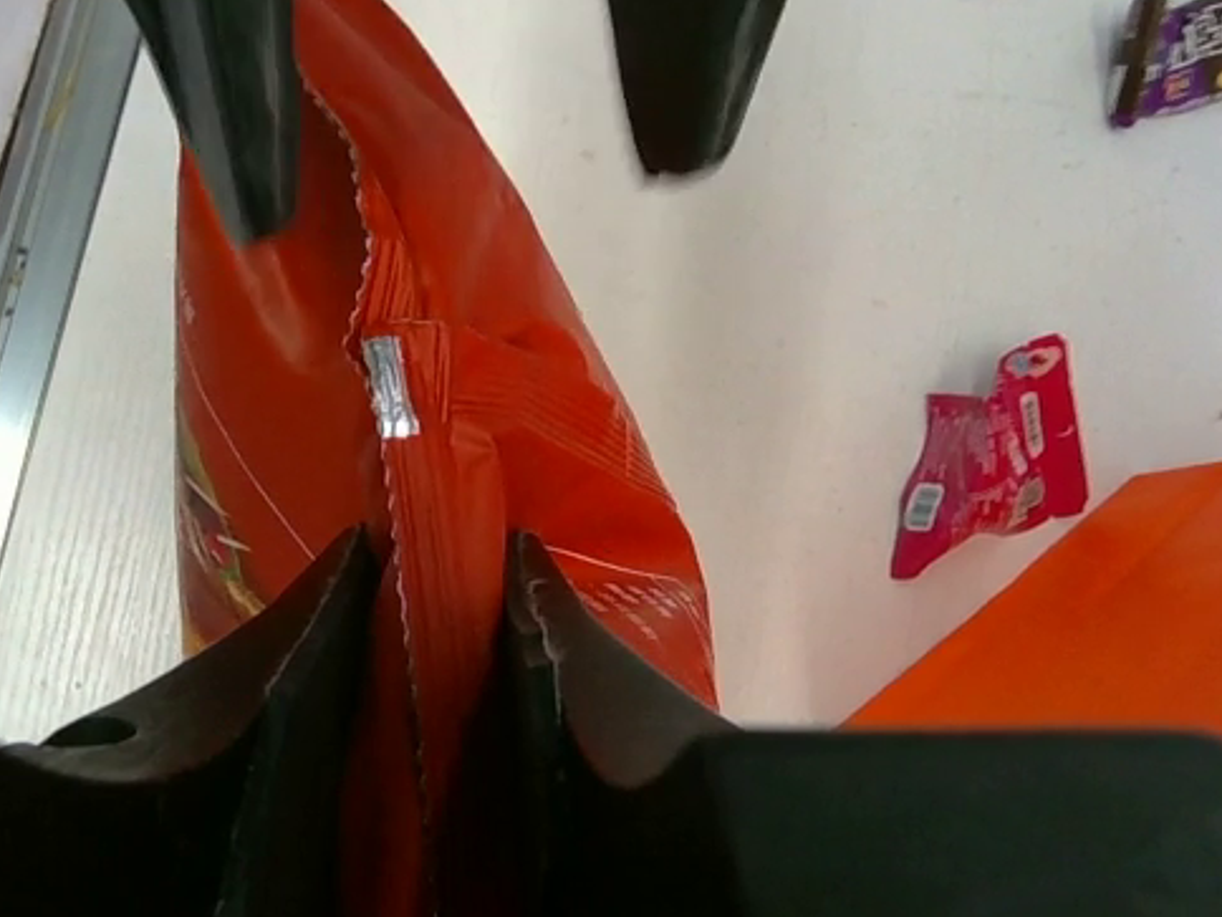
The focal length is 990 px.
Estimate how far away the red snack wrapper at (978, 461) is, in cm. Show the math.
Actual span ≈ 6.6 cm
Opposite edges: (953, 396), (1007, 535)
Span in pixels = √((1007 - 953)² + (535 - 396)²) = 149 px
Distance = focal length · actual span / span in pixels = 990 · 6.6 / 149 = 43.9 cm
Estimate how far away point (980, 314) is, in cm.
46.3
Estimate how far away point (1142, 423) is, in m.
0.466
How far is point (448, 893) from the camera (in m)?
0.100
